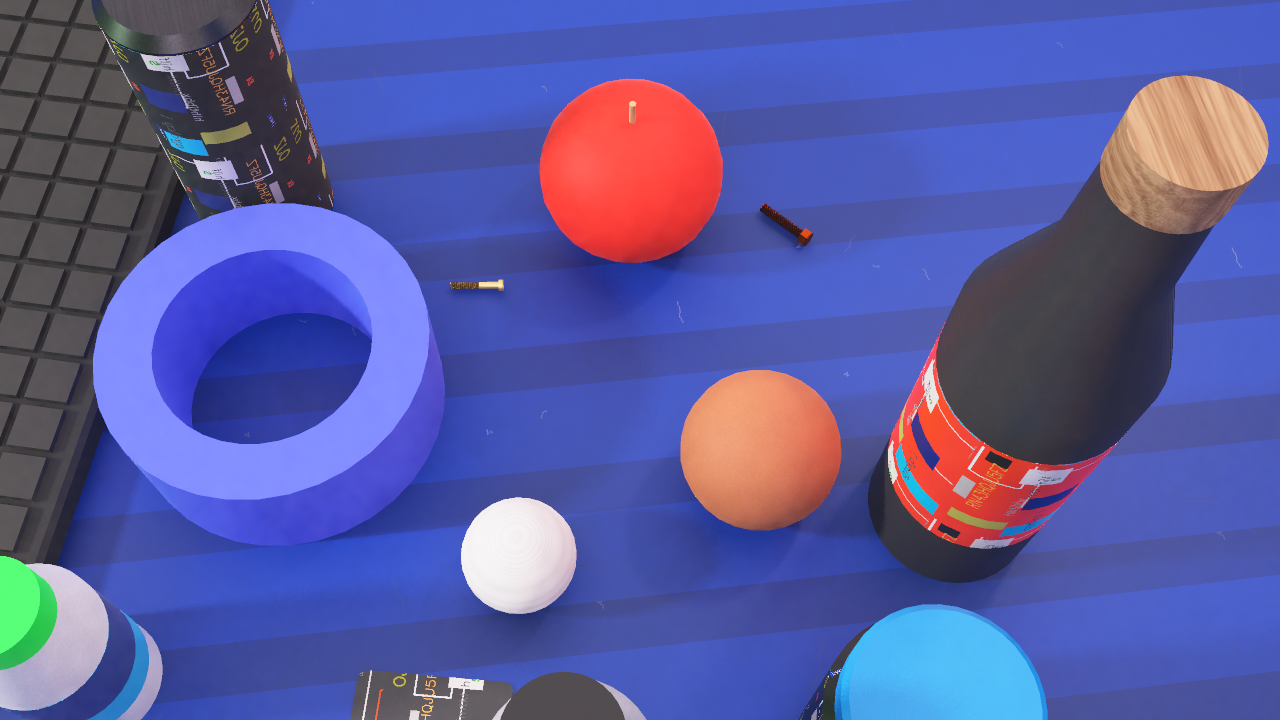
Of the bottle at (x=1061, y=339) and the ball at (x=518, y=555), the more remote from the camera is the ball.
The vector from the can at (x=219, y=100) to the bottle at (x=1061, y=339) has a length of 278 millimetres.
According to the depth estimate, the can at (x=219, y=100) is 434 millimetres from the camera.
